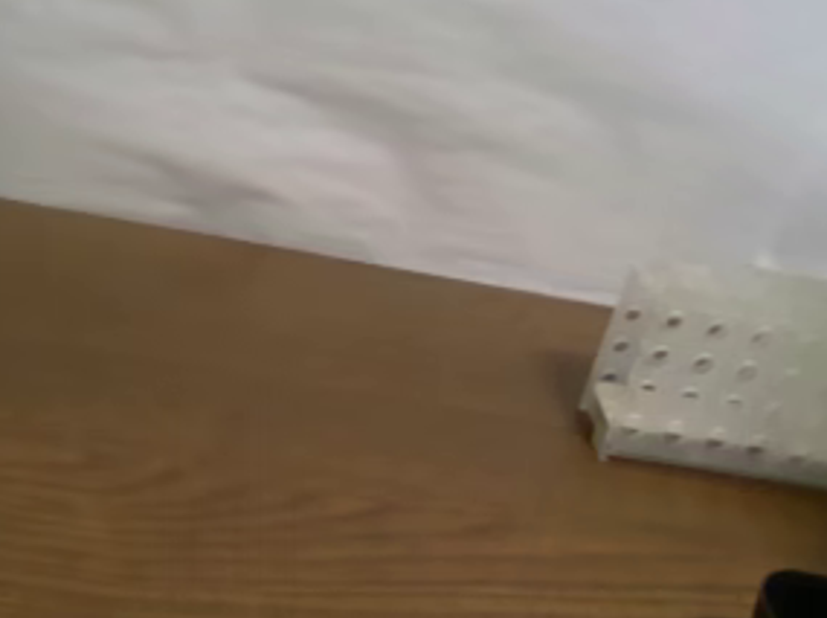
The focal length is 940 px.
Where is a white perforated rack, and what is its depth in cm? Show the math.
Location: (805, 381)
Edge pixels: (785, 479), (817, 279)
Span in pixels = √((817 - 785)² + (479 - 279)²) = 203 px
Physical span ≈ 10.3 cm
Depth = focal length · physical span / span in pixels = 940 · 10.3 / 203 = 47.7 cm
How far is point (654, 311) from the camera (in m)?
0.46
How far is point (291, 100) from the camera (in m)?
0.59
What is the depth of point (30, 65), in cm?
59.4
